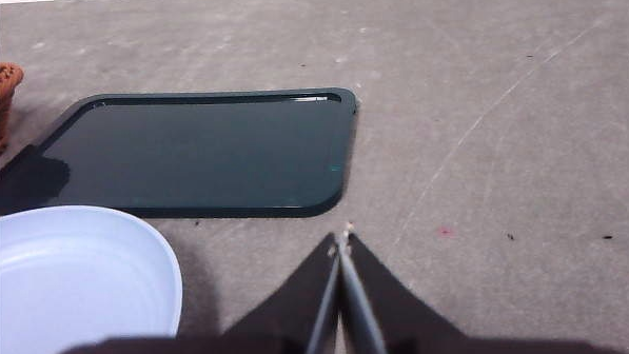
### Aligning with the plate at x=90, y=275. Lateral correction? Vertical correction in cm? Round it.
15 cm left, 10 cm down.

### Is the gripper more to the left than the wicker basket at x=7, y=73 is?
No.

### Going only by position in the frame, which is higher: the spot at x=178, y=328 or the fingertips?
The fingertips.

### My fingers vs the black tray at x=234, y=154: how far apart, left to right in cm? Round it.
8 cm left.

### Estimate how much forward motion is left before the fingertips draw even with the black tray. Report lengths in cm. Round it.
24 cm.

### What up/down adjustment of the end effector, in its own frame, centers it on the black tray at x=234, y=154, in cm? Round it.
6 cm down.

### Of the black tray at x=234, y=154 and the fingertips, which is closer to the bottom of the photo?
The fingertips.

